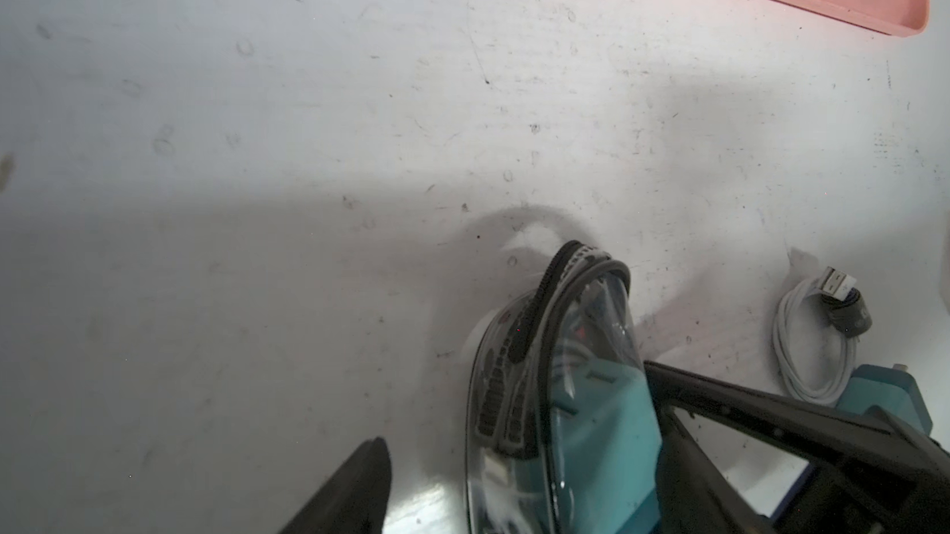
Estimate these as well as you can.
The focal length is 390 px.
(1) How far forward until the jaws are level with the oval case located at column 544, row 409? I need it in inches.
Solution: ~0.4 inches
(2) Could you tell me how far to the left or right the oval case located at column 544, row 409 is from the fingers? I need it in inches.
Solution: right by 0.2 inches
